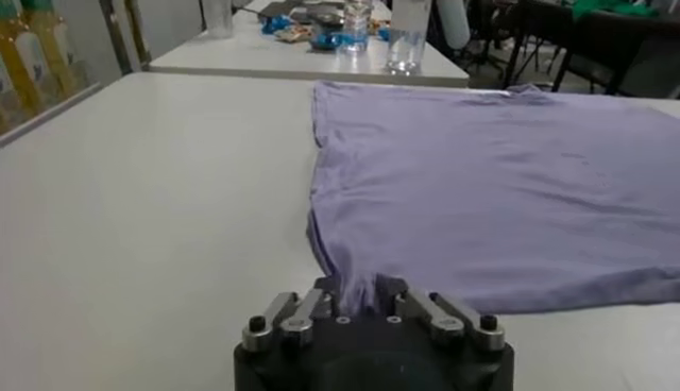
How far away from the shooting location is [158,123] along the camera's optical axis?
1.401ft

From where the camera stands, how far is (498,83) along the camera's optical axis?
10.316 ft

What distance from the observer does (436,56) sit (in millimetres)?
760

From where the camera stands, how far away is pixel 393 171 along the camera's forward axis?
13.99 inches

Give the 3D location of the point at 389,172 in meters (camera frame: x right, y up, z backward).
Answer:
(0.046, 0.026, -0.354)

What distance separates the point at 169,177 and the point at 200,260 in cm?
12.2

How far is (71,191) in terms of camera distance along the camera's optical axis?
307mm

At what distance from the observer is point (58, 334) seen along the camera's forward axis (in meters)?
0.199

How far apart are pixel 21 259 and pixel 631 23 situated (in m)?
2.418

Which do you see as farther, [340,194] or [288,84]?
[288,84]

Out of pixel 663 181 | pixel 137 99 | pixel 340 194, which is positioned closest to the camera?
pixel 340 194

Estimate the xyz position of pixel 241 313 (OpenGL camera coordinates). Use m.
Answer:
(-0.063, -0.072, -0.217)

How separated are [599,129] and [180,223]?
1.713ft

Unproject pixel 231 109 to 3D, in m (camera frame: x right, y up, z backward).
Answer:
(-0.153, 0.121, -0.474)

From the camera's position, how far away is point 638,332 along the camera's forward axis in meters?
0.236

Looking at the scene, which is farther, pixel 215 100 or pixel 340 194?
pixel 215 100

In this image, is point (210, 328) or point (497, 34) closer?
point (210, 328)

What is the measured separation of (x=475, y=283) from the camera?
0.259 m

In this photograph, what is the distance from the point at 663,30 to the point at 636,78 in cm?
29.4

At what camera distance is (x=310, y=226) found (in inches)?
11.11

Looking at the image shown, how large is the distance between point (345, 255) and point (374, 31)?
83.8 centimetres

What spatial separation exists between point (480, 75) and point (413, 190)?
3418mm

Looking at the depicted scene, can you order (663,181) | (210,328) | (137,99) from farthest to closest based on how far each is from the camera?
(137,99)
(663,181)
(210,328)
